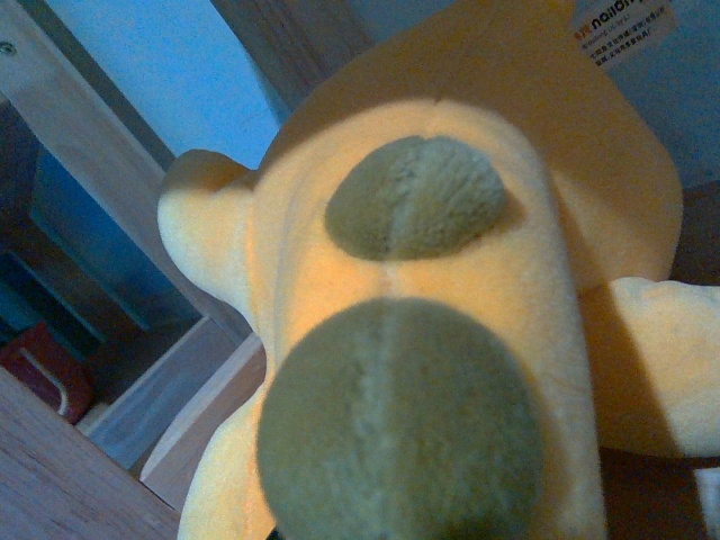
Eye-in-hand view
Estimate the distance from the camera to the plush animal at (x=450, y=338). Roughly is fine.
Close to 6 cm.

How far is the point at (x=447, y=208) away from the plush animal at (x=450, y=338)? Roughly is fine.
I get 2 cm.

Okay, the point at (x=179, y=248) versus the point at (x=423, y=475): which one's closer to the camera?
The point at (x=423, y=475) is closest.

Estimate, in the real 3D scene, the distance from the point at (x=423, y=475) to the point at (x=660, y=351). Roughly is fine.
The distance is about 7 cm.

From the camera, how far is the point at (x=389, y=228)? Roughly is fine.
I'd estimate 6 cm.

